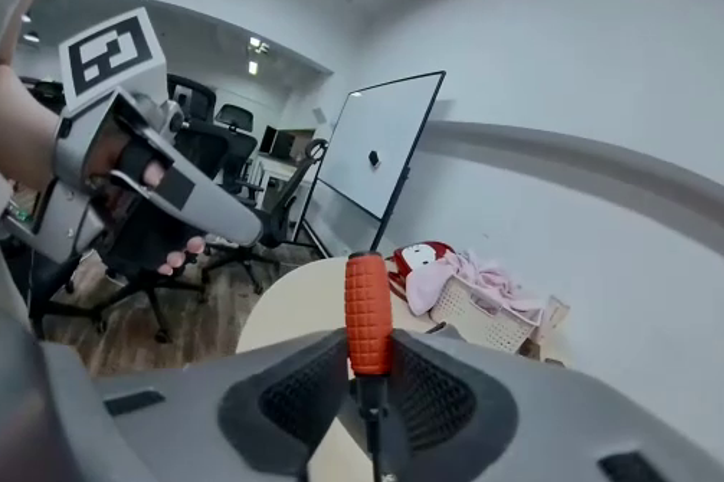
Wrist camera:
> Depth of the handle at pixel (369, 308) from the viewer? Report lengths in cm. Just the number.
10.7
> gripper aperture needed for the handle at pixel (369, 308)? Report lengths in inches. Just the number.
0.9
